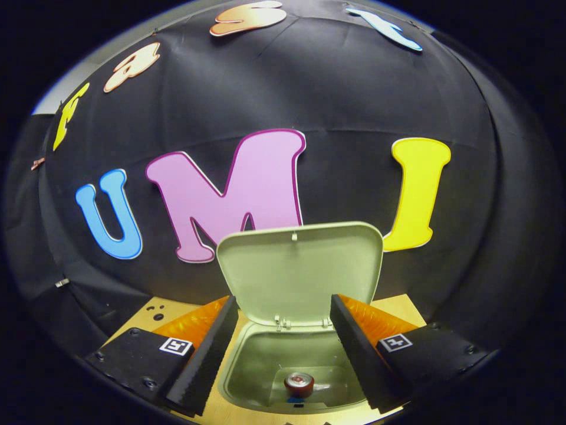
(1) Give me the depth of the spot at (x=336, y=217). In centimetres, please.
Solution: 37.3
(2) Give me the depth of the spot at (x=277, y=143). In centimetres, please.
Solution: 31.5
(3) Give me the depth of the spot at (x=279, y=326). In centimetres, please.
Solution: 23.6
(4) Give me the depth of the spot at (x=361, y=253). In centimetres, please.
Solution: 18.6
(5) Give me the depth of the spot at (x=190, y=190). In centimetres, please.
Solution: 35.9
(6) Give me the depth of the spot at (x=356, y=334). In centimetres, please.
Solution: 7.8
